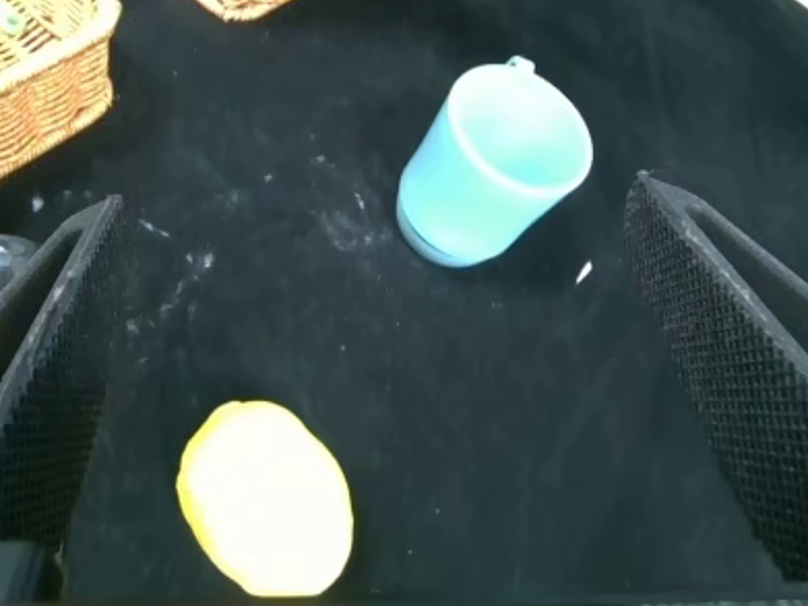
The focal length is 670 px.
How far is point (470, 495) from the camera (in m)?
0.324
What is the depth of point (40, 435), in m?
0.087
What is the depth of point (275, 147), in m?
0.402
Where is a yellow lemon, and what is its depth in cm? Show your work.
Pixel: (267, 497)
Edge pixels: (211, 560), (325, 445)
Apparent size = √((325 − 211)² + (560 − 445)²) = 162 px
Actual size ≈ 5.9 cm
Distance = focal length × actual size / apparent size = 670 × 5.9 / 162 = 24.4 cm
